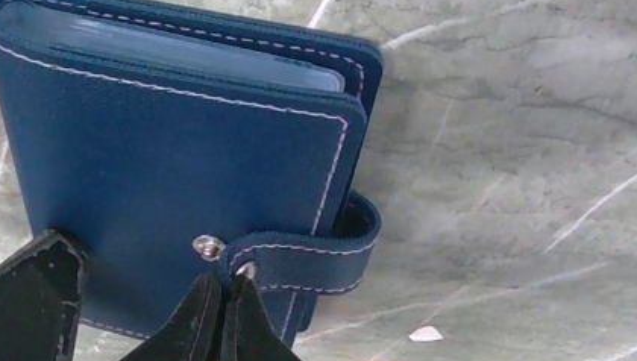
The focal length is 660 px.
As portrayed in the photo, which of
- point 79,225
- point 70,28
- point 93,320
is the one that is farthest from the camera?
point 93,320

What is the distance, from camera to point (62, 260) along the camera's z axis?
15.5 cm

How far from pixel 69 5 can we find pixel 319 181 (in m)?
0.059

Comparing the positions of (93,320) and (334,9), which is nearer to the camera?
(334,9)

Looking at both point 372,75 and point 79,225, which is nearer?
point 372,75

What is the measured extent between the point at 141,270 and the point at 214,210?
0.034 meters

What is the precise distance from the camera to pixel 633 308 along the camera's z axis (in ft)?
0.587

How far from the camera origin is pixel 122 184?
139 millimetres

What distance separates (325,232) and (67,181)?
0.058 m

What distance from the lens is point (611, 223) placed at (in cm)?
15.7

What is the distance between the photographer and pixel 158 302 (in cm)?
17.2

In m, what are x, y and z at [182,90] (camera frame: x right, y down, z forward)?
(-0.025, -0.016, 0.117)

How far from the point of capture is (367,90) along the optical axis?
13.1cm

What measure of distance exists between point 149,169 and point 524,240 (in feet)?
0.299

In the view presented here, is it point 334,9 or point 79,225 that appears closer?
point 334,9

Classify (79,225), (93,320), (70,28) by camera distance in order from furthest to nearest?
(93,320), (79,225), (70,28)

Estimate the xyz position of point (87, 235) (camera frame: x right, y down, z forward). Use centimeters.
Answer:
(-5.6, 1.3, 15.5)

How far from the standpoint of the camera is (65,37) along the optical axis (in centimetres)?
12.0

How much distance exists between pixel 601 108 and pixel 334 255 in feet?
0.198

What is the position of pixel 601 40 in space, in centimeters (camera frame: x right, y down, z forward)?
(4.9, -2.5, 12.2)

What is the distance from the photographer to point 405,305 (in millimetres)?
190

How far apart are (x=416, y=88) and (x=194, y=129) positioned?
45mm

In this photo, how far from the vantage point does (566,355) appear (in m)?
0.199
